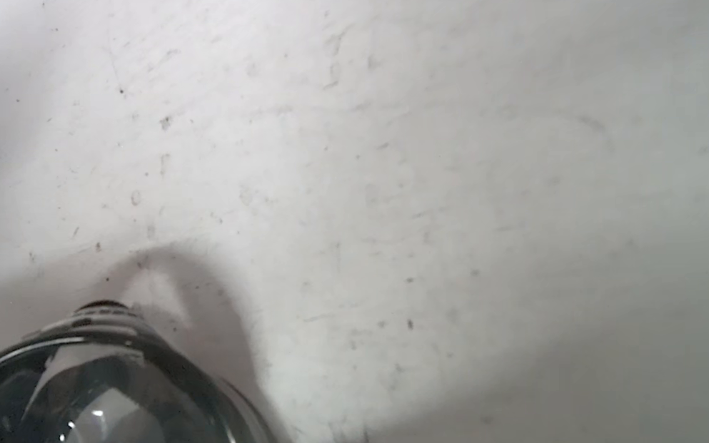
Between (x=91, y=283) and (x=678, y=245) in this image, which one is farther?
(x=91, y=283)

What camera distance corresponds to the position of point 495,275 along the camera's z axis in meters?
0.087

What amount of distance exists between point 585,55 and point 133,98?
0.109 m

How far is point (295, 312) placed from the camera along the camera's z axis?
10.1 centimetres

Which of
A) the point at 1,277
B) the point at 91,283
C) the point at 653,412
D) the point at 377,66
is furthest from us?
the point at 1,277

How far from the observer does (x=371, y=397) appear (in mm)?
92

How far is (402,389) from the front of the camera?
3.54 inches

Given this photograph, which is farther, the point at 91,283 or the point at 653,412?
the point at 91,283

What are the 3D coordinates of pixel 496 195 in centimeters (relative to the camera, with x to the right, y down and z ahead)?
(2.3, -0.4, 8.9)

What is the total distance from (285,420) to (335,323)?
0.023 m

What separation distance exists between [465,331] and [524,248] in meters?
0.016

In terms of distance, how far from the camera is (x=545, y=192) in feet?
0.282

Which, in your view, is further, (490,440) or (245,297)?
(245,297)

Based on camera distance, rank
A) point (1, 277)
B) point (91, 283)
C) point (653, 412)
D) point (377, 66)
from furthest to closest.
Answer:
point (1, 277), point (91, 283), point (377, 66), point (653, 412)

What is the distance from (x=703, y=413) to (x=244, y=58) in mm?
105

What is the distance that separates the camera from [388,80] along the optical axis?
0.328ft

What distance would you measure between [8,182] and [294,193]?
4.79 inches

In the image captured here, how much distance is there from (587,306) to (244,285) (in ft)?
0.216

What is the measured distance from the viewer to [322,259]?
0.328 feet

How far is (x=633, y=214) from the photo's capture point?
8.1 centimetres

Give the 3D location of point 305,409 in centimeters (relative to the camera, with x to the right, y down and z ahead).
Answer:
(-1.1, 3.7, 9.7)

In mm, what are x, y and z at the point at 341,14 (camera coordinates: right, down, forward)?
(-4, -40, 107)

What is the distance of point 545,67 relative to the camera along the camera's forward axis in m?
0.089
